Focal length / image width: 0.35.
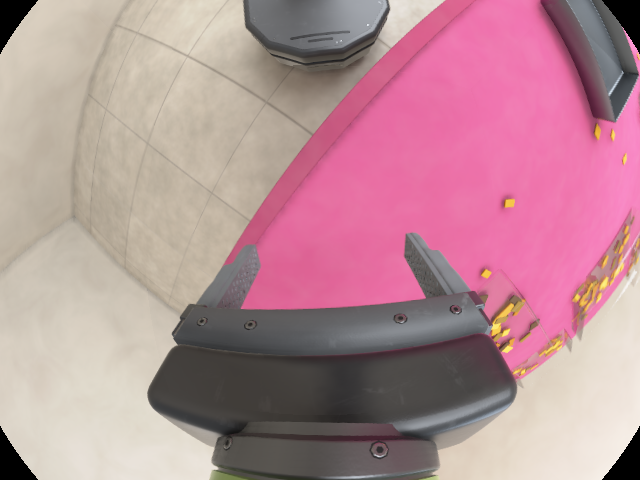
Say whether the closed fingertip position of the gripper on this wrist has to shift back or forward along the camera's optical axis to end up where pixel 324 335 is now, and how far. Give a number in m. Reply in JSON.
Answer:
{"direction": "back", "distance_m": 0.099}

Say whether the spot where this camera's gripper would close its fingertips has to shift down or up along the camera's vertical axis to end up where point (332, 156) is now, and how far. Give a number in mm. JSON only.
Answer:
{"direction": "up", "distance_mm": 107}

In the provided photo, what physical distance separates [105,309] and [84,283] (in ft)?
1.03

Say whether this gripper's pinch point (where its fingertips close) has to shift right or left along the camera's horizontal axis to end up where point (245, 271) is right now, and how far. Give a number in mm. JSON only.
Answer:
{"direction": "left", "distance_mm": 57}

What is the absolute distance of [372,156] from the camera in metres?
0.25

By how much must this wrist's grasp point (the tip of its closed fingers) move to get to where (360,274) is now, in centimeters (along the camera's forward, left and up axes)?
(16.8, -5.4, -4.4)

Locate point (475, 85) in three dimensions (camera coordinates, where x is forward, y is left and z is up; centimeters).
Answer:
(18.3, -19.5, 19.4)

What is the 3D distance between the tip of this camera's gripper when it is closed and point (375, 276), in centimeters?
19.1

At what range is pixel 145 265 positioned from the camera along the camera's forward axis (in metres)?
1.41

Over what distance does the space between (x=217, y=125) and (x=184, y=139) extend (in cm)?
21.9

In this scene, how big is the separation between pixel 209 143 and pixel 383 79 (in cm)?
102.5

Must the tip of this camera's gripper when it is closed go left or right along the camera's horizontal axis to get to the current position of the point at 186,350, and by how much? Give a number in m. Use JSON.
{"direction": "left", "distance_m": 0.052}

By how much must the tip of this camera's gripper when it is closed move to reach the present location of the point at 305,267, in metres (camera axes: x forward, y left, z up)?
(0.170, 0.030, -0.033)

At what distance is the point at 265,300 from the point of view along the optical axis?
376 mm

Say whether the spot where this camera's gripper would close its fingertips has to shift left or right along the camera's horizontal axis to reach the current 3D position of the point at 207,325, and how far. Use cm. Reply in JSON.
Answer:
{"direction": "left", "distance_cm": 4.9}

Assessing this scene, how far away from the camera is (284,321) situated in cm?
7.1

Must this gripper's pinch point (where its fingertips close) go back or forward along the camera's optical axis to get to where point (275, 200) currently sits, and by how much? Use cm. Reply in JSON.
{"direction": "forward", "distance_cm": 11.5}

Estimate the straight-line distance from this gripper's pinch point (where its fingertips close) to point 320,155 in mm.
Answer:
135

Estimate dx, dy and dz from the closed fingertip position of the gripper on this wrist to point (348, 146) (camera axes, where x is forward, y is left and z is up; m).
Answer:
(0.081, -0.026, 0.117)

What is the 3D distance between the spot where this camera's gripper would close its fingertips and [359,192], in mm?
133
